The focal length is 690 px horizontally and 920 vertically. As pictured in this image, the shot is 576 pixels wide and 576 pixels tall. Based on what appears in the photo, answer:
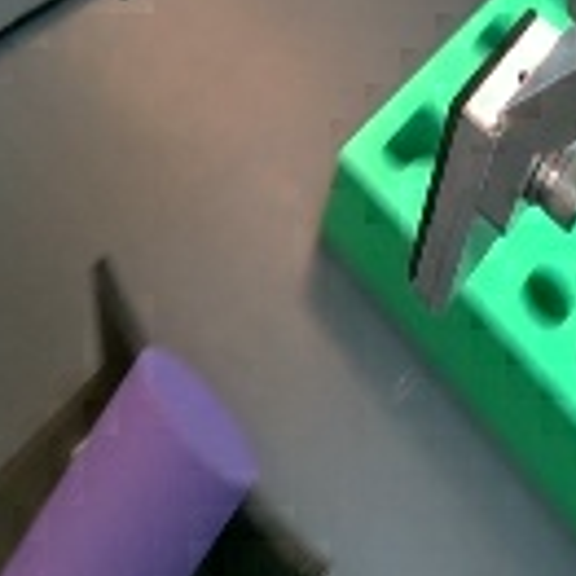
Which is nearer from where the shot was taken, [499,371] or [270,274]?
[499,371]

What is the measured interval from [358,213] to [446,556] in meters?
0.126

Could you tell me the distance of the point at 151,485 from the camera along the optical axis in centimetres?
21.0

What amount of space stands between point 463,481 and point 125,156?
215mm

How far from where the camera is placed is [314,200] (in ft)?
1.257

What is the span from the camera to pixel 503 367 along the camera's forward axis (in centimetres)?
32.0

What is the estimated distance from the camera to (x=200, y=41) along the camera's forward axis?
41.5 centimetres

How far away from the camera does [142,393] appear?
0.706 ft

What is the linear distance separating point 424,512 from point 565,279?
104mm

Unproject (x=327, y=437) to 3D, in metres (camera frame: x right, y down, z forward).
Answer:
(0.018, 0.053, 0.331)

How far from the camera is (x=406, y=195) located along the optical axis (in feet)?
1.085

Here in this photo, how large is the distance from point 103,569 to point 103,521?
1.1 centimetres

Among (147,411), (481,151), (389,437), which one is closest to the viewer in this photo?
(481,151)

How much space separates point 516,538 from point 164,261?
195mm

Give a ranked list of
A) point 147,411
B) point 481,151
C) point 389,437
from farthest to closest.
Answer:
point 389,437
point 147,411
point 481,151

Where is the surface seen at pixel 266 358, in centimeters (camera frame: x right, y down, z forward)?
(-1.1, 2.6, 34.1)

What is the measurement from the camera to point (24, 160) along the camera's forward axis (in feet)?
1.177

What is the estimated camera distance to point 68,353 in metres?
0.322

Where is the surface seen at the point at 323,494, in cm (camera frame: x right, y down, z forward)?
(1.6, 7.0, 31.9)

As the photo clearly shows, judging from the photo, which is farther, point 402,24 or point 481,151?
point 402,24

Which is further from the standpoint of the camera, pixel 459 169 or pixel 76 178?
pixel 76 178

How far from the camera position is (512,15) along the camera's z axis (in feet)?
1.303

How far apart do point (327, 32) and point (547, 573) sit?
26.4 cm
